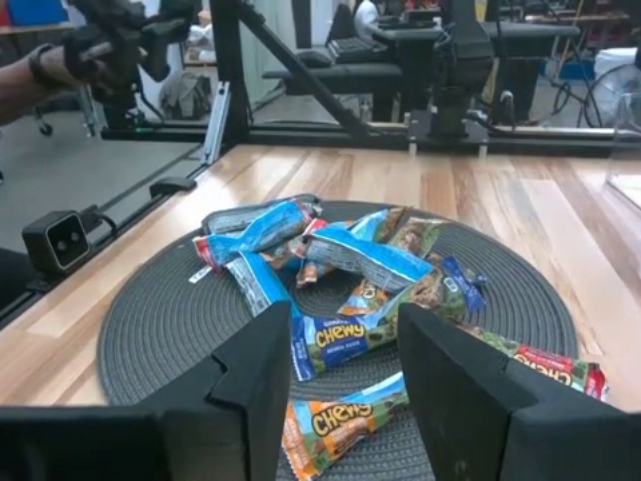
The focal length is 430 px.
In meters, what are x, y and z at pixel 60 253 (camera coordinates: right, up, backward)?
(-0.251, -0.012, -0.408)

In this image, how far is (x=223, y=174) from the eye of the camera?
2.196ft

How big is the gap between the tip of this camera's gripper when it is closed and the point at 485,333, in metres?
0.225

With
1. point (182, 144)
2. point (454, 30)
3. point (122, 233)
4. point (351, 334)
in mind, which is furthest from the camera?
point (182, 144)

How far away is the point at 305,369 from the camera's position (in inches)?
11.30

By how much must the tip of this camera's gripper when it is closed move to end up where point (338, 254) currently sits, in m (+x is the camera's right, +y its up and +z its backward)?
(0.007, 0.007, -0.247)

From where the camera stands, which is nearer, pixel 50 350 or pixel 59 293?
pixel 50 350

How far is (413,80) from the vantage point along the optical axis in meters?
1.214

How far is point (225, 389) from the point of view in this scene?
63 mm

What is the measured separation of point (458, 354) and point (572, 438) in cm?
2.9

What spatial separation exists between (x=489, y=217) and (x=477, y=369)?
0.463 m

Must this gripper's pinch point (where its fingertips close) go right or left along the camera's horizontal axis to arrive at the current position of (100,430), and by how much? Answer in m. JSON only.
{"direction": "left", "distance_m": 0.025}

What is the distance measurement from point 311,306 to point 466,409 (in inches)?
11.36

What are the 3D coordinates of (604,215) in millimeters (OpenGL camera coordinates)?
(318, 28, -493)

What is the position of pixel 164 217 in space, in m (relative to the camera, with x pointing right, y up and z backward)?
(-0.195, 0.029, -0.537)

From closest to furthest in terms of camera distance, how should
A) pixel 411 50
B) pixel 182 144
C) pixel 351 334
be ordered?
1. pixel 351 334
2. pixel 182 144
3. pixel 411 50

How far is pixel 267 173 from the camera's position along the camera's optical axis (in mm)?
668

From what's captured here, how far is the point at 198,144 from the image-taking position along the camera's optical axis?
0.826 meters

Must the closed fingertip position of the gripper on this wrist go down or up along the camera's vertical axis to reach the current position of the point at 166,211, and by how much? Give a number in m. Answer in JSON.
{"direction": "up", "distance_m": 0.056}

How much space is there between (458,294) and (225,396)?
274mm

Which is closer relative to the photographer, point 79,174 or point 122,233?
point 122,233

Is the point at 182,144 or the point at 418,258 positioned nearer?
the point at 418,258

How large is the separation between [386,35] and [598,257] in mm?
1034

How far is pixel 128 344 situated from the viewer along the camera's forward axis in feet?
1.036

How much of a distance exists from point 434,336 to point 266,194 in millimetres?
520

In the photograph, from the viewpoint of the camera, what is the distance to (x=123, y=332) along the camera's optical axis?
0.330 metres

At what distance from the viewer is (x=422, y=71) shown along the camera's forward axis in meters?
1.193
